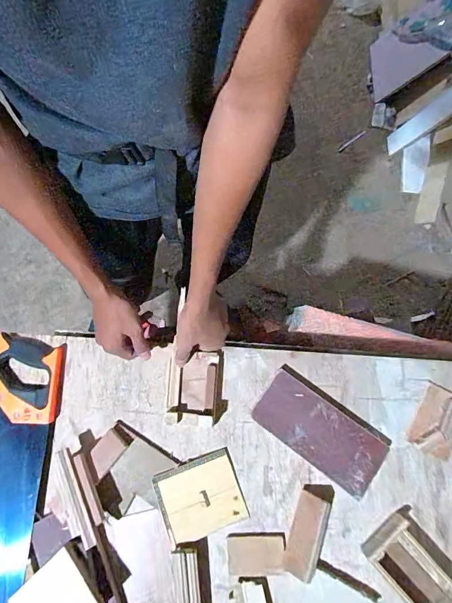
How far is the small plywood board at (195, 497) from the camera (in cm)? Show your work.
Edges: (160, 512), (240, 485)
Actual size ≈ 12.7 cm
Apparent size = √((240 − 160)² + (512 − 485)²) = 84 px
Focal length ≈ 360 px
Distance = focal length × actual size / apparent size = 360 × 12.7 / 84 = 54.4 cm
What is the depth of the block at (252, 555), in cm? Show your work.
Edges: (227, 553), (285, 553)
Actual size ≈ 8.4 cm
Apparent size = 285 − 227 = 58 px
Distance = focal length × actual size / apparent size = 360 × 8.4 / 58 = 52.1 cm
